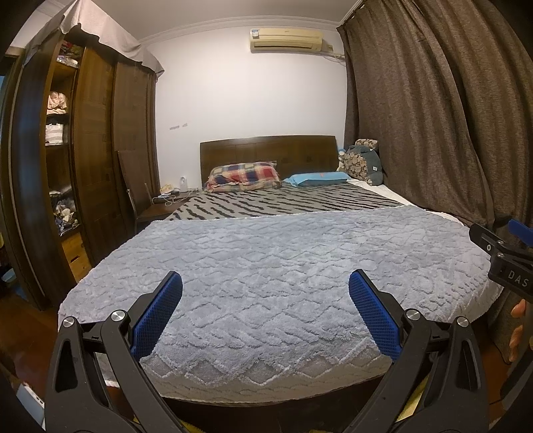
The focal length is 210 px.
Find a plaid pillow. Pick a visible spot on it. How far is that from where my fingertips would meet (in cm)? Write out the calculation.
Where the fingertips would meet: at (267, 268), depth ~ 13.1 cm
Plaid pillow: at (245, 177), depth ~ 174.2 cm
Forward = object depth - fingertip depth = 174.2 - 13.1 = 161.1 cm
Right of the fingertips ~ -19.0 cm
Down from the fingertips ~ -36.0 cm
Distance = sqrt(forward**2 + right**2 + down**2) = sqrt(161.1**2 + (-19.0)**2 + (-36.0)**2) = 166.2 cm
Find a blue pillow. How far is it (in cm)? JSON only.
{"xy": [316, 179], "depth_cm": 173.0}
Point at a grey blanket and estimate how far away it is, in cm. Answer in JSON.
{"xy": [283, 266], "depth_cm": 52.7}
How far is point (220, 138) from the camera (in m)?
2.031
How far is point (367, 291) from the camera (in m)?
0.088
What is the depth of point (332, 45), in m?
1.738
